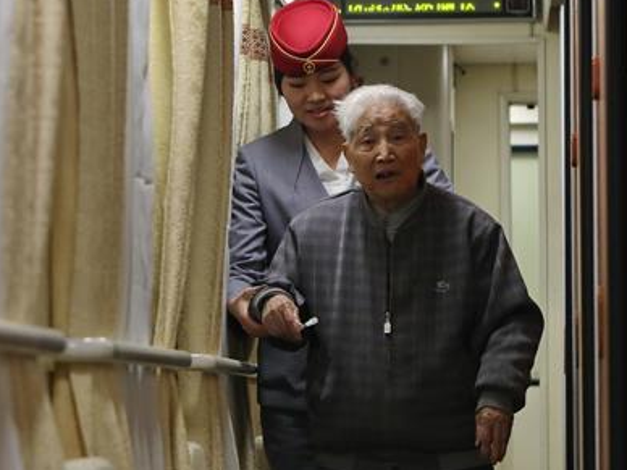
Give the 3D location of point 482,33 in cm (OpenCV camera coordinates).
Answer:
(69, -83, 701)

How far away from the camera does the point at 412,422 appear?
3.83 m

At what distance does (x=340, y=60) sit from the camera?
489cm

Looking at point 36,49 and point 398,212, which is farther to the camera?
point 398,212

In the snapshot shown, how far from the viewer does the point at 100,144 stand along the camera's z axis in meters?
2.83

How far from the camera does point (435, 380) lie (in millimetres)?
3849

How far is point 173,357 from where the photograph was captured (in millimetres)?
3415

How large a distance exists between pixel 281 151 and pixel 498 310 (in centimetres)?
118

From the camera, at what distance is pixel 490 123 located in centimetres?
788

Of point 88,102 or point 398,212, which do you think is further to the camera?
point 398,212

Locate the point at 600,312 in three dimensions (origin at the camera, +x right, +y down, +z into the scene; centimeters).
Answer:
(52, 14, 311)

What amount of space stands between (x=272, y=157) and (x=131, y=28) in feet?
5.16

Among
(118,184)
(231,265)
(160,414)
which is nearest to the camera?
(118,184)

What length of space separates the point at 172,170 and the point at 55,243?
1159 millimetres

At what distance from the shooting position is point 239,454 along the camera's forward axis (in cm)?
485

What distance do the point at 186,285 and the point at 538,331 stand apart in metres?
0.84

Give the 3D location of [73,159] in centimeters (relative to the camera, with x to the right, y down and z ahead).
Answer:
(-38, -12, 274)

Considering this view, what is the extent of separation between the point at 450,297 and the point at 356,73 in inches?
51.5

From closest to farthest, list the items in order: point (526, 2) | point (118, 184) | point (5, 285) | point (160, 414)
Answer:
1. point (5, 285)
2. point (118, 184)
3. point (160, 414)
4. point (526, 2)

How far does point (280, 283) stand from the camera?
4.07 m

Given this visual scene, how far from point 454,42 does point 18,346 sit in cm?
491

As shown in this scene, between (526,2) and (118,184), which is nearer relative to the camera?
(118,184)

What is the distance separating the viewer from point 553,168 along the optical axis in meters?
6.31
